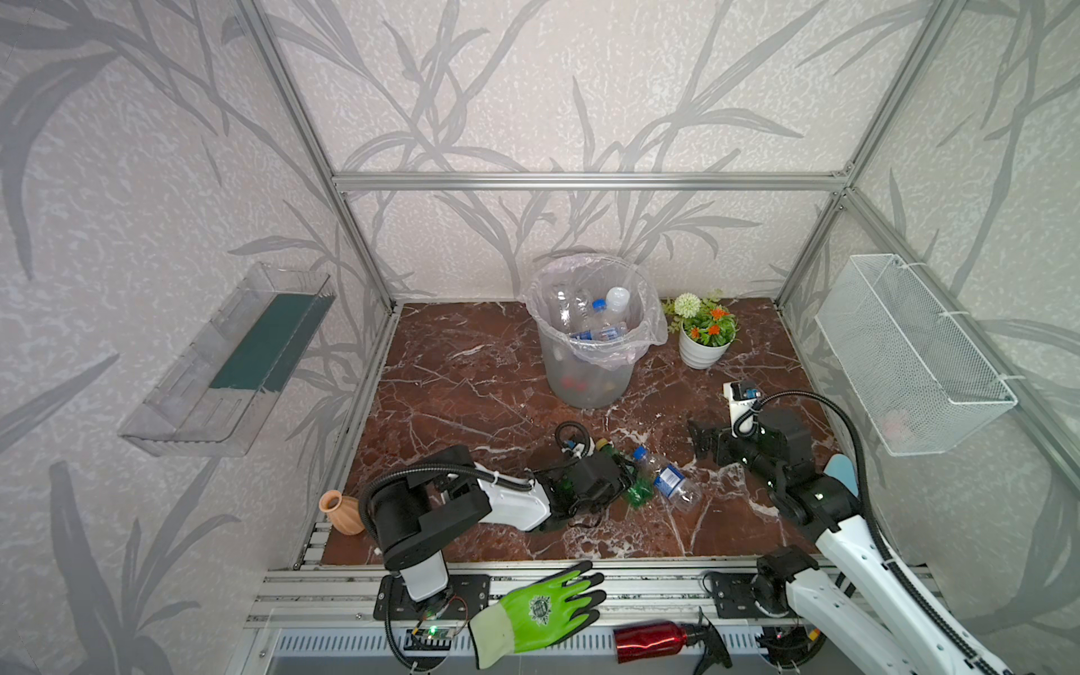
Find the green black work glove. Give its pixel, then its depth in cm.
(550, 611), 72.2 cm
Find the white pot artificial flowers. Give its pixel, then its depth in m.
(707, 329), 0.973 m
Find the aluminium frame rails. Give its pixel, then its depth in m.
(616, 575), 0.784 m
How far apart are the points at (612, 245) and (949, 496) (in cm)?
86.7
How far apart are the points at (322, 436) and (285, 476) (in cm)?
13.7
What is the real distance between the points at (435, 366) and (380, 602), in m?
0.53
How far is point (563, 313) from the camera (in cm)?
91.4
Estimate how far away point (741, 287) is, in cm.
124.8
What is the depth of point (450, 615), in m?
0.73
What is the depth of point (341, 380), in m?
1.04
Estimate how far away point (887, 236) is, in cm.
84.0
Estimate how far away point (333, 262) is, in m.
1.01
